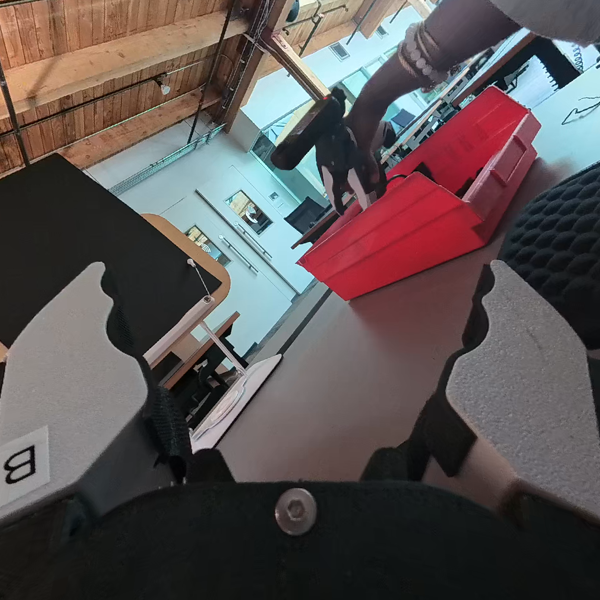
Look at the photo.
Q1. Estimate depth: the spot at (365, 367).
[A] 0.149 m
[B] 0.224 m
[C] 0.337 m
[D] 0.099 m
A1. C

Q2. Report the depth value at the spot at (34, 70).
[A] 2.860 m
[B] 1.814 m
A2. A

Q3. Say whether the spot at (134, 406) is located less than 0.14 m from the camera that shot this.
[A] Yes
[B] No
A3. A

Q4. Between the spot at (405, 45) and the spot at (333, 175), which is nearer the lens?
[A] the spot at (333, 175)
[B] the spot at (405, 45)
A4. B

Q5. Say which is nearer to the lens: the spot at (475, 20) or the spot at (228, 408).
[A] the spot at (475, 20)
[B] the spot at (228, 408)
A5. A

